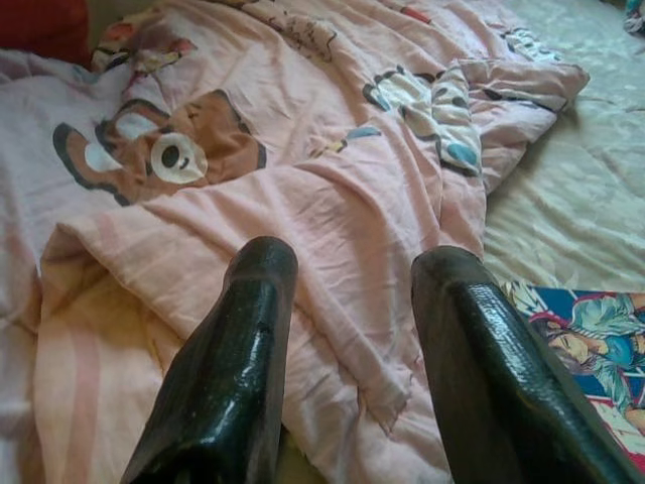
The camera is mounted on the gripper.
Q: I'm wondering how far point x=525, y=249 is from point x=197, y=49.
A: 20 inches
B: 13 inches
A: B
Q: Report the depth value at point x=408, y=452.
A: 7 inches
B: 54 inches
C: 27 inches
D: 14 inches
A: A
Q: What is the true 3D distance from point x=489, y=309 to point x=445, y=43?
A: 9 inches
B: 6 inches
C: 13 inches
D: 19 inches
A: D
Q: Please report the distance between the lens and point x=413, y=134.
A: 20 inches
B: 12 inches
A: B
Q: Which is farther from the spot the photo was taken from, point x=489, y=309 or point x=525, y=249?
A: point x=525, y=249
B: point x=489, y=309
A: A
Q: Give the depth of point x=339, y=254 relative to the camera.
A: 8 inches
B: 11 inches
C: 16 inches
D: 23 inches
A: A
